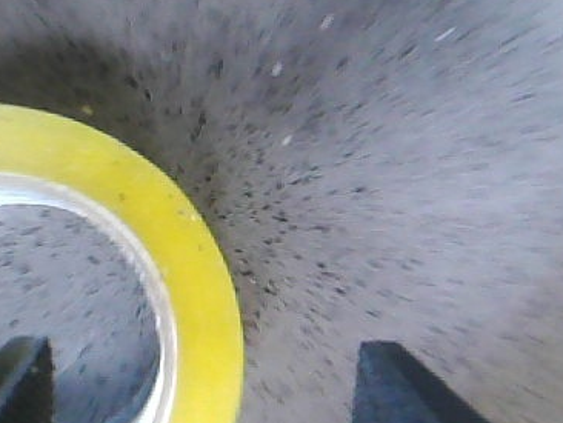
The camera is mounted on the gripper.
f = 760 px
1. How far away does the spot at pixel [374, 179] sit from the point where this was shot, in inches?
8.6 in
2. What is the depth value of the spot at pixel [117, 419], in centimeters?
20.6 cm
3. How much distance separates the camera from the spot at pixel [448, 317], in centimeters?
22.2 cm
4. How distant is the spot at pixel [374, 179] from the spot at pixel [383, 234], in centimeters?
1.6 cm
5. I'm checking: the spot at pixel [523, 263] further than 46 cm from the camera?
No
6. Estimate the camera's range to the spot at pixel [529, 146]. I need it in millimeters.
226 mm
